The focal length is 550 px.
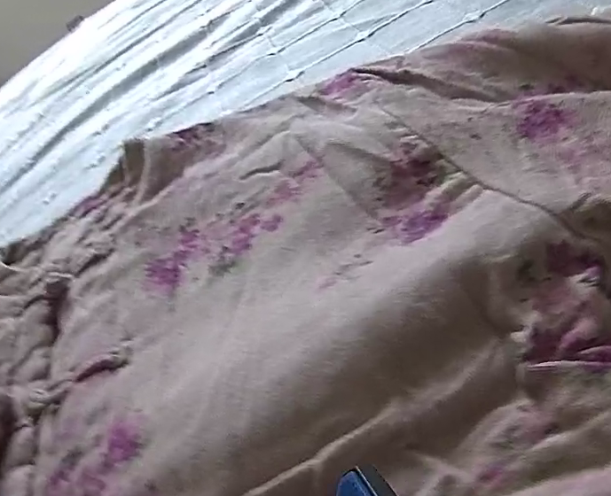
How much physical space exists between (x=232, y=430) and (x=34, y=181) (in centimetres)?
52.8

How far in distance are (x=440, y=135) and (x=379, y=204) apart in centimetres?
4.4

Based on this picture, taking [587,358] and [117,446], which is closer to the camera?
[587,358]

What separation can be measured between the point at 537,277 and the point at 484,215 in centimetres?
3.2

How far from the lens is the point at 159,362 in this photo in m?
0.252

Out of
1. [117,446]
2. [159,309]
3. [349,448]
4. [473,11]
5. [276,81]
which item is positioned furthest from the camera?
[276,81]

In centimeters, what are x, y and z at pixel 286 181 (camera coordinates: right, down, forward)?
(-0.9, -3.6, 29.6)

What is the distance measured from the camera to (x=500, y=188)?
20.7 centimetres

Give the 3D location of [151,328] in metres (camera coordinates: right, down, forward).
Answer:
(-0.080, 0.042, 0.275)

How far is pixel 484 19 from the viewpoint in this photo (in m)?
0.372

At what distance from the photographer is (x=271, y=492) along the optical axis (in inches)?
6.66

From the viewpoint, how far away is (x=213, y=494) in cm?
17.7

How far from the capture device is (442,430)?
161mm

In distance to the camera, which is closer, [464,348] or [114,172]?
[464,348]

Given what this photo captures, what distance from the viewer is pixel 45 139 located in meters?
0.691

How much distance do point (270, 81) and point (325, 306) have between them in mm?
311

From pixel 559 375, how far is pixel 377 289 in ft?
0.242

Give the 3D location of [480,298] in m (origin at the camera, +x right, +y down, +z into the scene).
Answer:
(0.059, 0.015, 0.176)

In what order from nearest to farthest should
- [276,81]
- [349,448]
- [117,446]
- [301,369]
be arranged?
[349,448] → [301,369] → [117,446] → [276,81]

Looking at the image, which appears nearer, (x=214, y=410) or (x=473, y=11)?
(x=214, y=410)

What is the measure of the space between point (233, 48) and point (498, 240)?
17.94 inches

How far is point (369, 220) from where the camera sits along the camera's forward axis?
9.65 inches

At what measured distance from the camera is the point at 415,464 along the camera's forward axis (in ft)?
0.521
